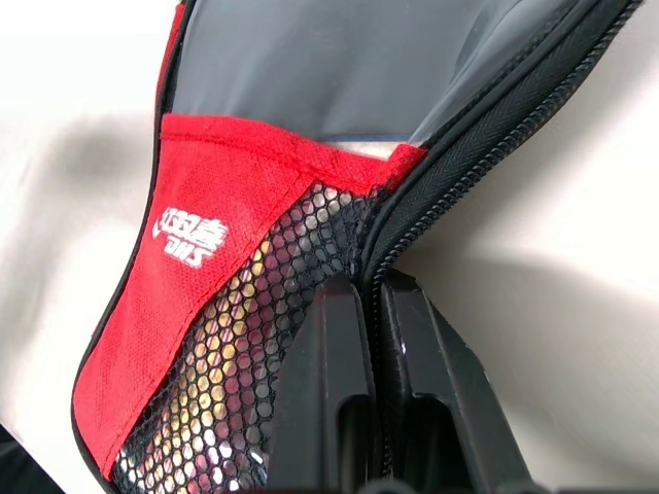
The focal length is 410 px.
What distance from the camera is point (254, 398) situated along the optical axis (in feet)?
0.312

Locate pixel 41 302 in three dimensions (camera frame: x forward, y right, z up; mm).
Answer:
(226, -160, -30)

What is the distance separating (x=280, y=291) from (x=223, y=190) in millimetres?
38

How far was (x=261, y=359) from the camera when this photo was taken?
0.098 m

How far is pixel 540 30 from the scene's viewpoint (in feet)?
0.240

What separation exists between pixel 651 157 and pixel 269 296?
0.091 metres

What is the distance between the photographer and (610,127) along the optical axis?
0.290 feet

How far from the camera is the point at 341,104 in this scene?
0.116m

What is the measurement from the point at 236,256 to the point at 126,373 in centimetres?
6.4

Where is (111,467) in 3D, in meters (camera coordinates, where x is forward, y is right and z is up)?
(0.116, -0.062, -0.064)

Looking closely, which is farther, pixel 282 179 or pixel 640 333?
pixel 282 179

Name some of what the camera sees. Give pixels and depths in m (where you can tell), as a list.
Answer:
- mesh (243,339)
- zipper (411,221): 0.084 m

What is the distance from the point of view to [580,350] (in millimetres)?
87

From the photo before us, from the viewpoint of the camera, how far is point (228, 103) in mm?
138

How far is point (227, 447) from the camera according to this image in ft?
0.310

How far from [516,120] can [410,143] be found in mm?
22

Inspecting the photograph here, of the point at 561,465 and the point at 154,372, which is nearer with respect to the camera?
the point at 561,465
